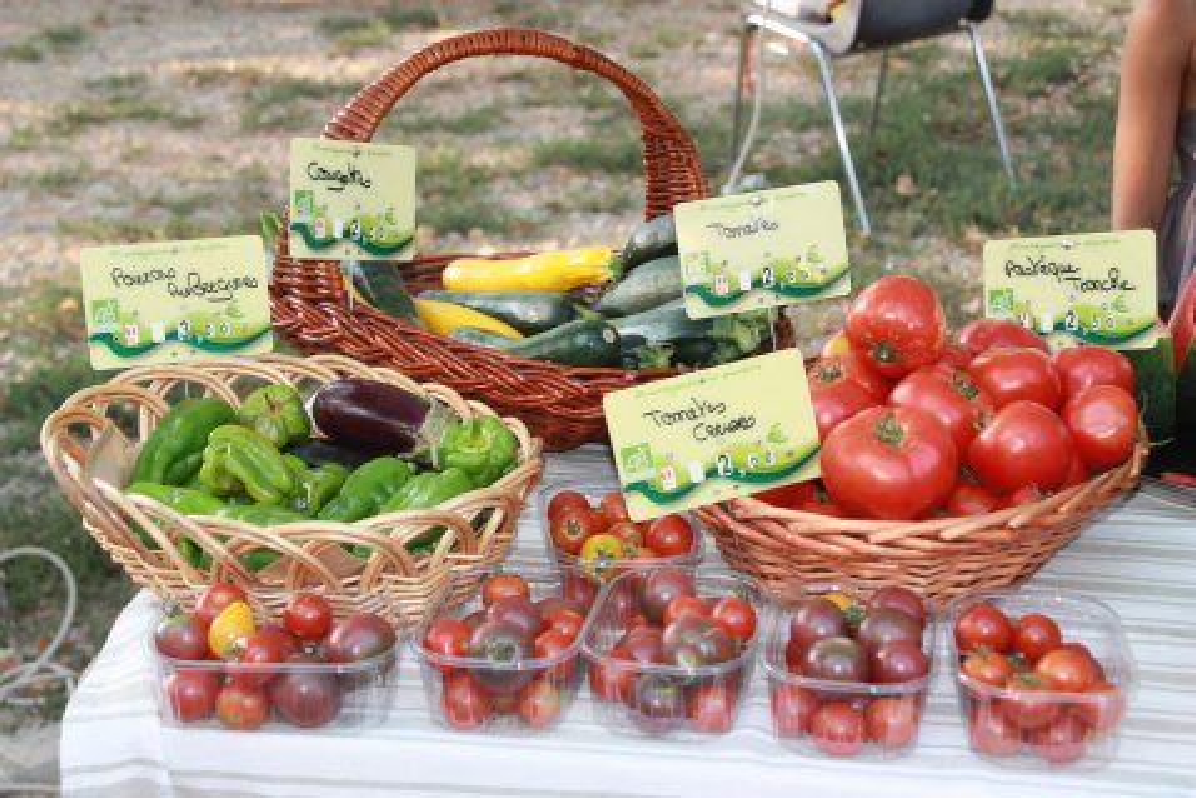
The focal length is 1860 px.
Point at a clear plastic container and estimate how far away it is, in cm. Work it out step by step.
Location: (288, 681)
Edges: (158, 674), (396, 669)
Size in pixels = sqrt((396 - 158)^2 + (674 - 669)^2) = 238 px
Actual size ≈ 12.6 cm
Distance from the camera = focal length * actual size / size in pixels = 1860 * 12.6 / 238 = 98.5 cm
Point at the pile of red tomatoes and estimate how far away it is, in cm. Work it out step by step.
Location: (954, 411)
Edges: (814, 411), (1134, 411)
Size in pixels = 1134 - 814 = 320 px
Actual size ≈ 19.3 cm
Distance from the camera = focal length * actual size / size in pixels = 1860 * 19.3 / 320 = 112.2 cm
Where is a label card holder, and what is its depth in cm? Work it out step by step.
Location: (714, 434)
Edges: (616, 461), (811, 406)
Size in pixels = sqrt((811 - 616)^2 + (461 - 406)^2) = 203 px
Actual size ≈ 11.8 cm
Distance from the camera = focal length * actual size / size in pixels = 1860 * 11.8 / 203 = 108.1 cm
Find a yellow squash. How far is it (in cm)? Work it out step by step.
Location: (534, 271)
Edges: (441, 276), (616, 266)
Size in pixels = sqrt((616 - 441)^2 + (276 - 266)^2) = 175 px
Actual size ≈ 14.9 cm
Distance from the camera = focal length * actual size / size in pixels = 1860 * 14.9 / 175 = 158.4 cm
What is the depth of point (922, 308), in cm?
113.8
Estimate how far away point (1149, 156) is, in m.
1.761
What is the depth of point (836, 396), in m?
1.124
